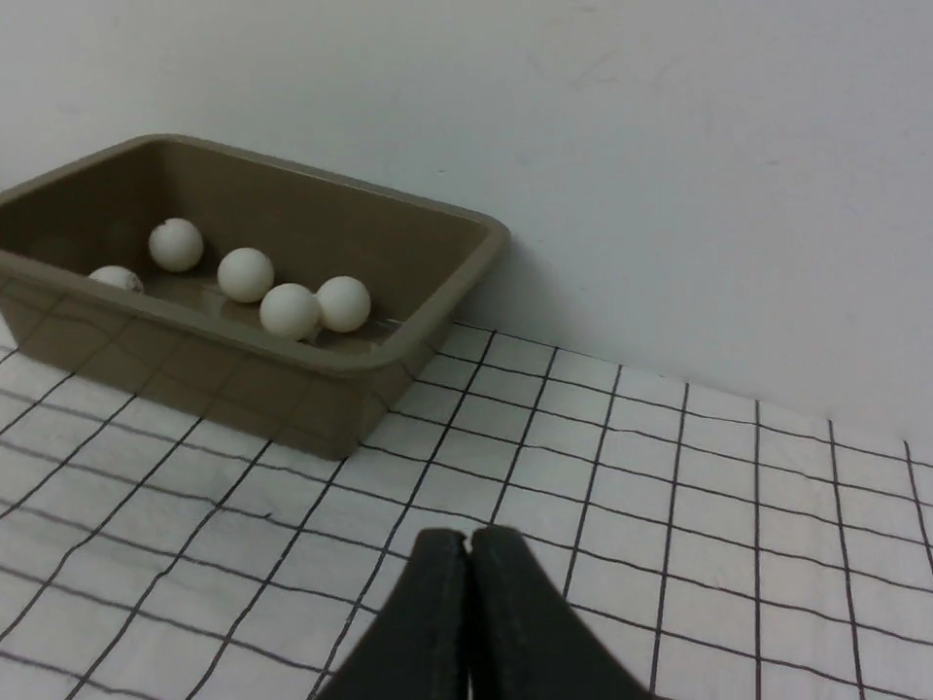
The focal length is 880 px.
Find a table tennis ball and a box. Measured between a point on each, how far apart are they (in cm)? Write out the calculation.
Table tennis ball: at (247, 273), depth ≈ 64.0 cm
Box: at (173, 343), depth ≈ 49.5 cm
Offset across the image ≈ 5.5 cm
Depth offset = 64.0 - 49.5 = 14.5 cm
Distance = √(offset across the image² + depth offset²) = √(5.5² + 14.5²) = 15.5 cm
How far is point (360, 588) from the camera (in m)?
0.44
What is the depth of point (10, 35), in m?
0.70
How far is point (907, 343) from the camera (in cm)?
56.1
